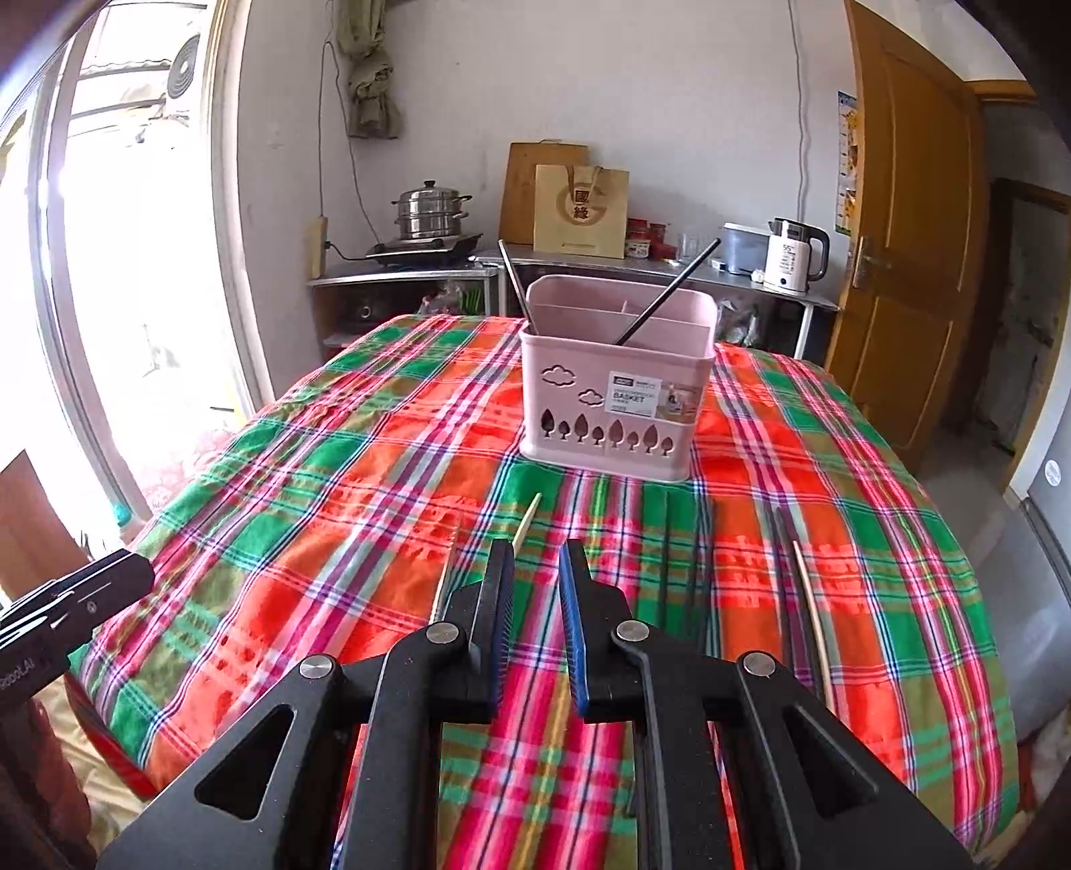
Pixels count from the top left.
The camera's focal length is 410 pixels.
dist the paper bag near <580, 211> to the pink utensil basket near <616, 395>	117.4 cm
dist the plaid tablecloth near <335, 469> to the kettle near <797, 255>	130.2 cm
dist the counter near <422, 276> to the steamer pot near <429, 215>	26.8 cm
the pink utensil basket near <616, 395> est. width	13.7 cm
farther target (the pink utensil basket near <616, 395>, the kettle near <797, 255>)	the kettle
